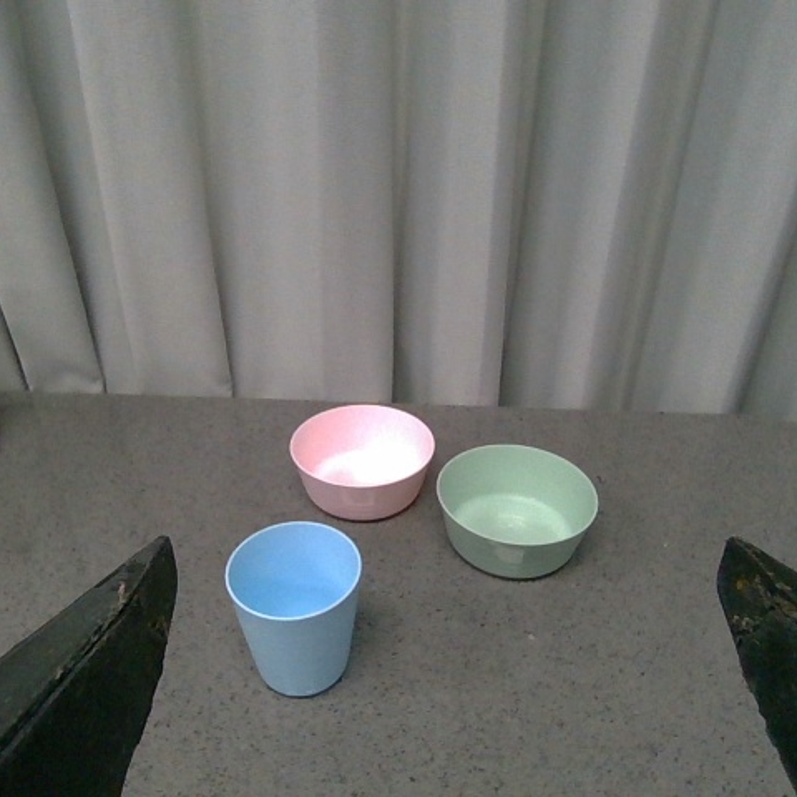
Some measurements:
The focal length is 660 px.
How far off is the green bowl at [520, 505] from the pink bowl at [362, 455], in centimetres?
They're about 15.1 cm apart.

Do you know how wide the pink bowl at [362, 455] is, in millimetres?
Maybe 113 mm.

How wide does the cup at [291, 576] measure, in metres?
0.066 m, roughly.

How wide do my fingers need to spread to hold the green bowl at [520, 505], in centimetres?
About 11.4 cm.

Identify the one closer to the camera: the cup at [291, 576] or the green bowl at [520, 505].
The cup is nearer the lens.

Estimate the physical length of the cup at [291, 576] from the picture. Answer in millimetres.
Maybe 102 mm.

